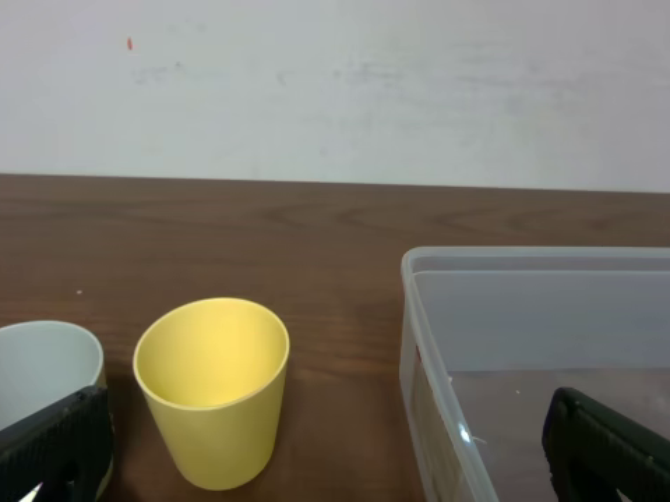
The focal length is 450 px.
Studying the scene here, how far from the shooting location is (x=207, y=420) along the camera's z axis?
0.20 m

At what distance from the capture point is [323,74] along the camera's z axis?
21.13 inches

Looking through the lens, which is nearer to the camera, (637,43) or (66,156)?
(637,43)

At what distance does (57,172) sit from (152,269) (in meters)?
0.29

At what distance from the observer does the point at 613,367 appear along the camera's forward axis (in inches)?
13.51

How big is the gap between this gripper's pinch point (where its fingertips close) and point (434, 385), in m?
0.09

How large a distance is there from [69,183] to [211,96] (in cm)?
22.1

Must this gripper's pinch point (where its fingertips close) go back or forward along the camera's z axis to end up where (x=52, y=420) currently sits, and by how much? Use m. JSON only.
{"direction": "back", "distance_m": 0.018}

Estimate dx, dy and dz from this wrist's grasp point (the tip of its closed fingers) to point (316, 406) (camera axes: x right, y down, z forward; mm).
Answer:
(-9, 69, 205)

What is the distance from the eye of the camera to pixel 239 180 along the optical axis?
23.81 inches

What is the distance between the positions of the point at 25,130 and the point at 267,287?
41.3cm

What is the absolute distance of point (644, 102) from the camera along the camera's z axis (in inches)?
22.34

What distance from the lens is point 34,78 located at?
1.743ft

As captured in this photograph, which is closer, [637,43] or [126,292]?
[126,292]

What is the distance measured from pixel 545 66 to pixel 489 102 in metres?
0.07

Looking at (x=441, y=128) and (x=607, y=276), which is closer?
(x=607, y=276)

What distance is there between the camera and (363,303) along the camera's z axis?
39.7cm

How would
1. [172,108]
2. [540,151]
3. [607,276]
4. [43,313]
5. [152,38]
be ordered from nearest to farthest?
[607,276], [43,313], [152,38], [172,108], [540,151]

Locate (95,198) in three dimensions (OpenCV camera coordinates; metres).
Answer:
(-0.291, -0.064, 0.542)

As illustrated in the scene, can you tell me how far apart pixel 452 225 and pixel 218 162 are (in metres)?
0.31

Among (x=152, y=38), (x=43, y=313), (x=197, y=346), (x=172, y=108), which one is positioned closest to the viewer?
(x=197, y=346)

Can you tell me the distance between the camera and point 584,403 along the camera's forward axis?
0.08 metres

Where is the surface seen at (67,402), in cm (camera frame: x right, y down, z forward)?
(-5.0, 2.8, 8.3)

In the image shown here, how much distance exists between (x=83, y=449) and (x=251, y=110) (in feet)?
1.70

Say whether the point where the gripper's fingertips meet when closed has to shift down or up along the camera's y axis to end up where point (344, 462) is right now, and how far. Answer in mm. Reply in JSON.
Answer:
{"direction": "down", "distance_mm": 91}

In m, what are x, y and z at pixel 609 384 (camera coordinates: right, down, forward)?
(0.197, 0.096, 0.329)

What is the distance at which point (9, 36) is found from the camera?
1.662 feet
